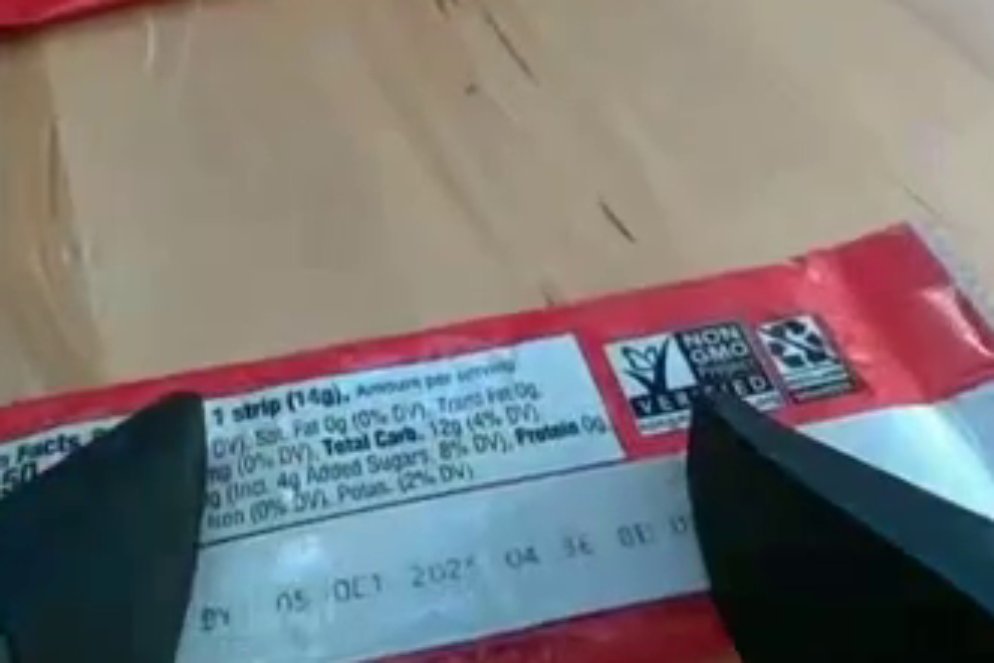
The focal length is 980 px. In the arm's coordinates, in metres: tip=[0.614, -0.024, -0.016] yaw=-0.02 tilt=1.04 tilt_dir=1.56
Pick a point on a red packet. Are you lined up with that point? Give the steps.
Red packet: at (462, 486)
Going straight down, the gripper lands at: (462, 477)
Error right in the picture ≈ 0.000 m
Error up in the picture ≈ -0.002 m
Picture right, in the arm's axes = (cos(yaw), sin(yaw)) = (cos(-0.02), sin(-0.02)) = (1.000, -0.020)
Picture up, in the arm's axes = (-sin(yaw), cos(yaw)) = (0.020, 1.000)
Move = error right * picture right + error up * picture up = 0.000 * (1.000, -0.020) + (-0.002) * (0.020, 1.000) = (0.000, -0.002) m
Target = tip + move = (0.614, -0.024) + (0.000, -0.002) = (0.614, -0.026) m
Length of the move = sqrt(0.000^2 + (-0.002)^2) = 0.002 m
Lined up (within 0.02 m)? 0.002 < 0.02, so yes
